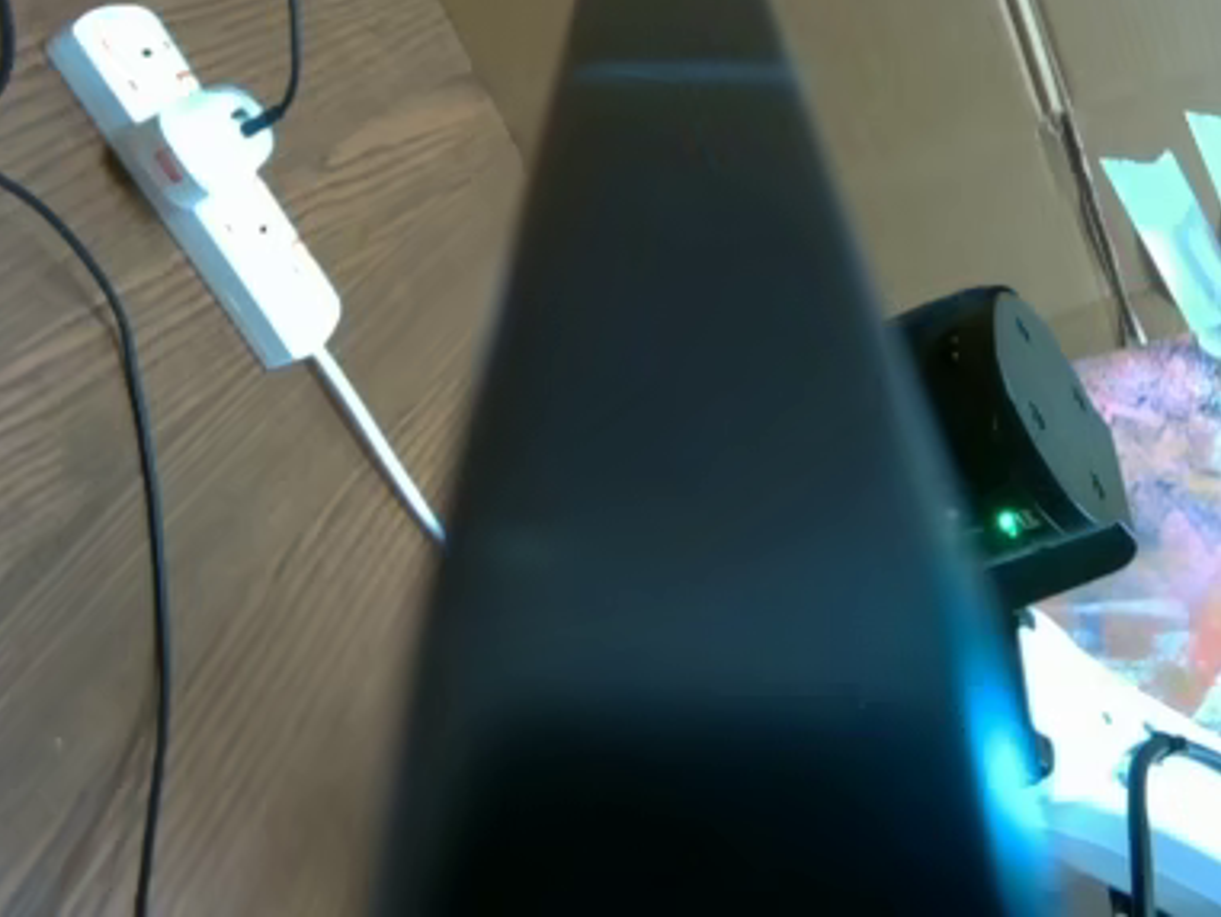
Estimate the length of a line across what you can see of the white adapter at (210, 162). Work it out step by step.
Physical size ~ 20.7 cm
Opposite edges: (101, 7), (331, 335)
Apparent size = sqrt((331 - 101)**2 + (335 - 7)**2) = 401 px
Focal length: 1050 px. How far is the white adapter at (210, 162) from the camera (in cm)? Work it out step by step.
Depth = focal length * physical size / apparent size = 1050 * 20.7 / 401 = 54.2 cm
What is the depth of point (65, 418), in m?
0.474
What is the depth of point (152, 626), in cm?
48.3
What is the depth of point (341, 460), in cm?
62.6
